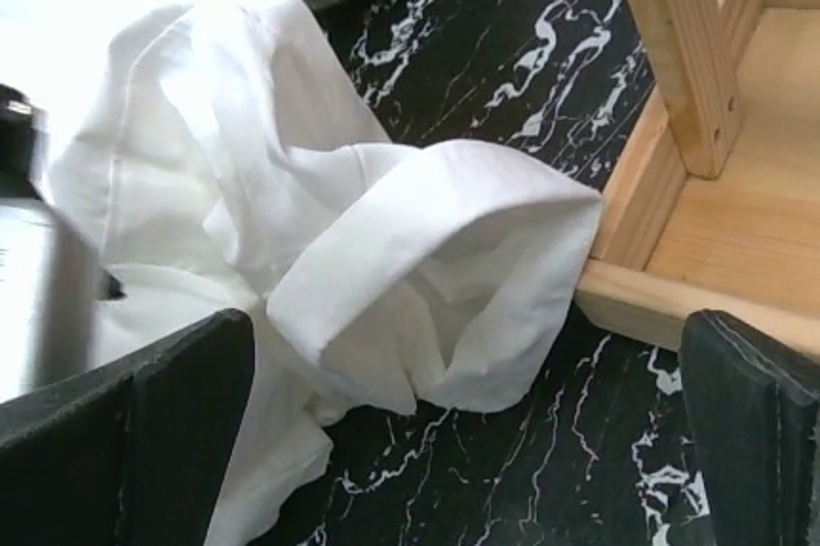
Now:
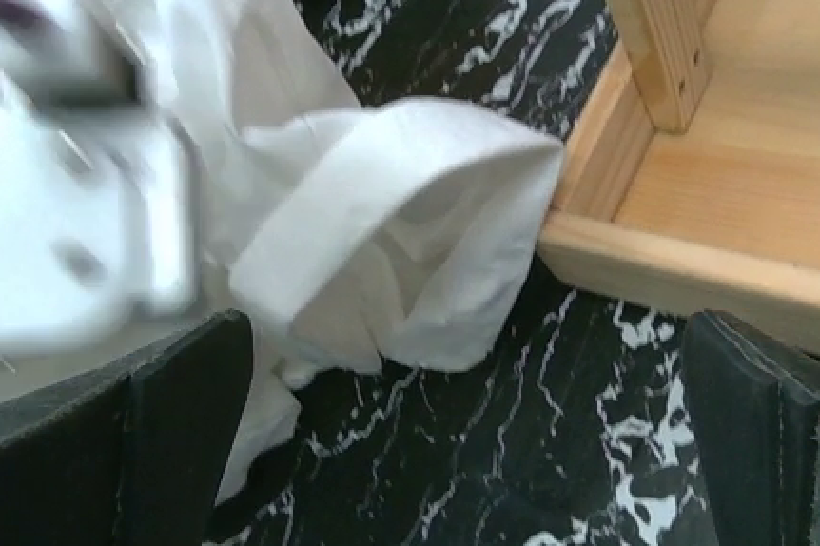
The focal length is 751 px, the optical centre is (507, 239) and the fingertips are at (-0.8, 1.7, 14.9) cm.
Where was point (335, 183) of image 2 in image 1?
[379, 213]
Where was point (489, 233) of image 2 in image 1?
[530, 281]
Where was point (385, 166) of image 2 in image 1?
[430, 199]
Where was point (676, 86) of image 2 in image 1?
[711, 134]
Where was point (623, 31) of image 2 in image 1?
[660, 79]
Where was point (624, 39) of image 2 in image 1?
[662, 87]
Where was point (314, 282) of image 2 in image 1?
[348, 312]
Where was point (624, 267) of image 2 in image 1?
[661, 317]
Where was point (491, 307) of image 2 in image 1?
[530, 354]
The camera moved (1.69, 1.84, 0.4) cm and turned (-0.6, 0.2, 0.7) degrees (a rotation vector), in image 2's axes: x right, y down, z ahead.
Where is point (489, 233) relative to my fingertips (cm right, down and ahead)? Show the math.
Match in image 1: (530, 281)
Lens distortion: small
Without the rotation = (530, 281) rotated by (0.6, -0.2, -0.7) degrees = (528, 273)
Disparity in y = 273 - 233 = 40 px
Pixels from centre = 273 - 239 = 34 px
Depth = (focal length · move down - pixels from centre · move ahead) / disparity = (751 · 1.84 - 34 · 0.4) / 40 = (1381.84 - 13.6) / 40 = 1368.24 / 40 = 34.2 cm
Right of the camera = (x - centre x) · depth / focal length = (489 - 507) · 34.2 / 751 = -0.8 cm
Down from the camera = (y - centre y) · depth / focal length = (233 - 239) · 34.2 / 751 = -0.3 cm
Offset = (right, down, depth) - fingertips = (-0.8, -0.3, 34.2) - (-0.8, 1.7, 14.9) = (0.0, -2.0, 19.3) cm
If I closed now, would that point be between the fingertips? no
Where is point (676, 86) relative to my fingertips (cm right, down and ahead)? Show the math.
Match in image 1: (711, 134)
Lens distortion: small
Without the rotation = (711, 134) rotated by (0.6, -0.2, -0.7) degrees = (707, 124)
Disparity in y = 124 - 86 = 38 px
Pixels from centre = 124 - 239 = -115 px
Depth = (focal length · move down - pixels from centre · move ahead) / disparity = (751 · 1.84 - (-115) · 0.4) / 38 = (1381.84 - (-46)) / 38 = 1427.84 / 38 = 37.6 cm
Right of the camera = (x - centre x) · depth / focal length = (676 - 507) · 37.6 / 751 = 8.5 cm
Down from the camera = (y - centre y) · depth / focal length = (86 - 239) · 37.6 / 751 = -7.7 cm
Offset = (right, down, depth) - fingertips = (8.5, -7.7, 37.6) - (-0.8, 1.7, 14.9) = (9.3, -9.4, 22.7) cm
If I closed now, would that point be between the fingertips? no
